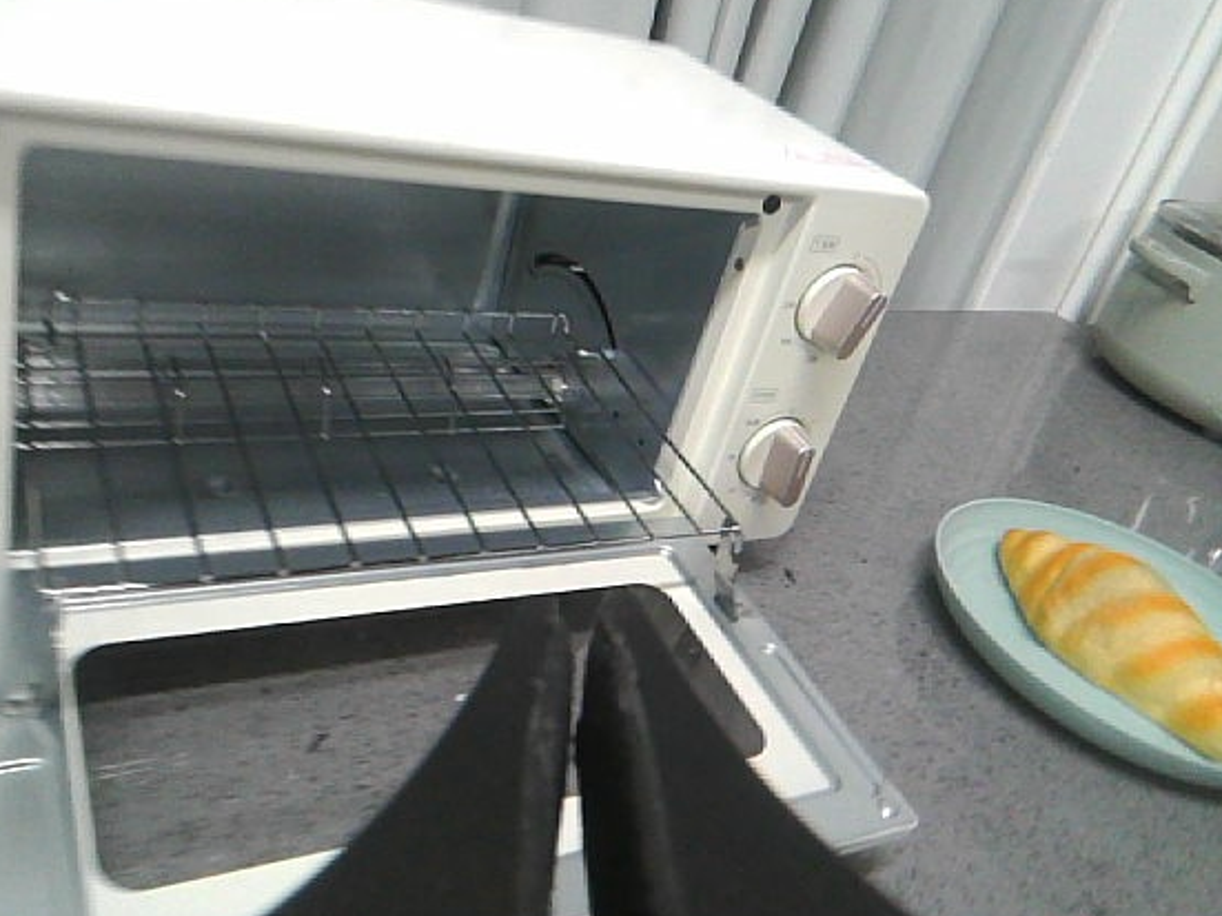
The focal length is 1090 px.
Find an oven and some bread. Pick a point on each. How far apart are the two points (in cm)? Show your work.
Oven: pixel (344, 320), depth: about 57.2 cm
Bread: pixel (1094, 599), depth: about 53.2 cm
Offset across the image: about 39.6 cm
Depth offset = 57.2 - 53.2 = 4.0 cm
Total distance = sqrt(offset across the image^2 + depth offset^2) = sqrt(39.6^2 + 4.0^2) = 39.8 cm
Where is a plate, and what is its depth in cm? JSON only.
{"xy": [979, 599], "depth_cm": 56.3}
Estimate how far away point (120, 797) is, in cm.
33.9
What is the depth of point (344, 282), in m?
0.57
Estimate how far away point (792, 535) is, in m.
0.58
